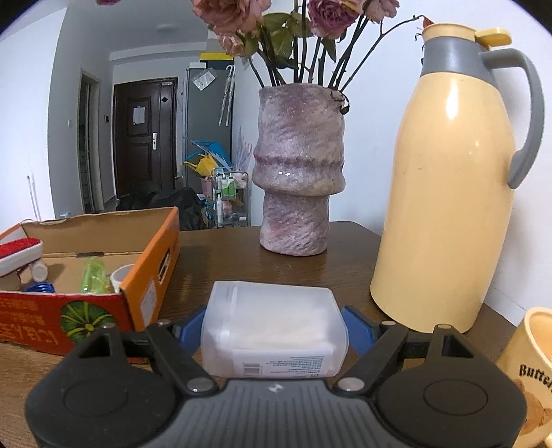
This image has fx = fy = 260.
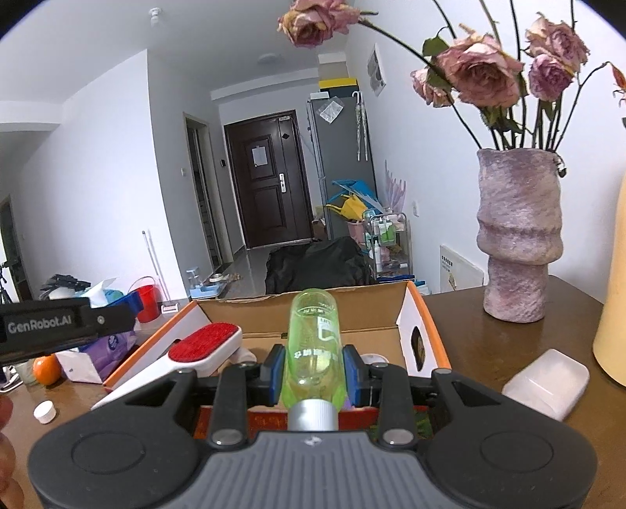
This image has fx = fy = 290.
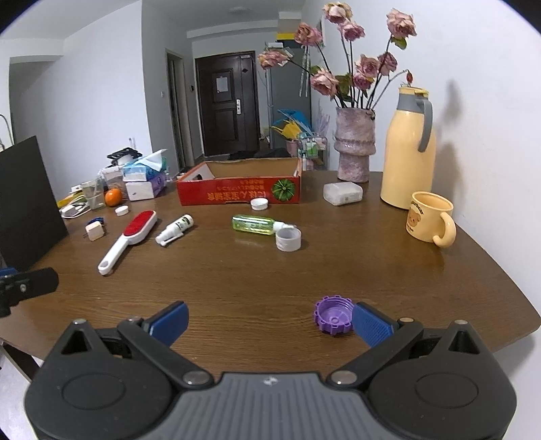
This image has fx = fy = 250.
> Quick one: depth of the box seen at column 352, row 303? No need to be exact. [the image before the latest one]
About 410 mm.
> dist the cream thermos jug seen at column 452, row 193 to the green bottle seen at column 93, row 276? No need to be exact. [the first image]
About 372 mm.
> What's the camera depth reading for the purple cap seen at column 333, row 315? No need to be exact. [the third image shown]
About 312 mm.
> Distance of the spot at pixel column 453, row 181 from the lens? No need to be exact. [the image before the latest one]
About 1083 mm.
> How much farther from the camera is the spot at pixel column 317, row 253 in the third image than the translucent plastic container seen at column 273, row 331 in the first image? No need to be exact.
328 mm.
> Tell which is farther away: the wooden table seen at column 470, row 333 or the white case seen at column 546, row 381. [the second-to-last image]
The wooden table.
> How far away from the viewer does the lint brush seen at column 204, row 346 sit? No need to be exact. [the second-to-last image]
About 298 mm.
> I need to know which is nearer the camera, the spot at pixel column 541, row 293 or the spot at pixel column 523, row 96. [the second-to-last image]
The spot at pixel column 523, row 96.
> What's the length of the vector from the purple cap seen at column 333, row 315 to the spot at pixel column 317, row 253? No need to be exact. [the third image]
About 156 mm.
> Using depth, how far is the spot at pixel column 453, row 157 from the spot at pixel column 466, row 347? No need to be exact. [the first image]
About 167 mm.
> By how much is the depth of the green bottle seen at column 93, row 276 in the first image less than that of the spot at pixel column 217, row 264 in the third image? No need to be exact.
192 mm.
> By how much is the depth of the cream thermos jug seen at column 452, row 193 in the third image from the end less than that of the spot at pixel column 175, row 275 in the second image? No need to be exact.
2492 mm.
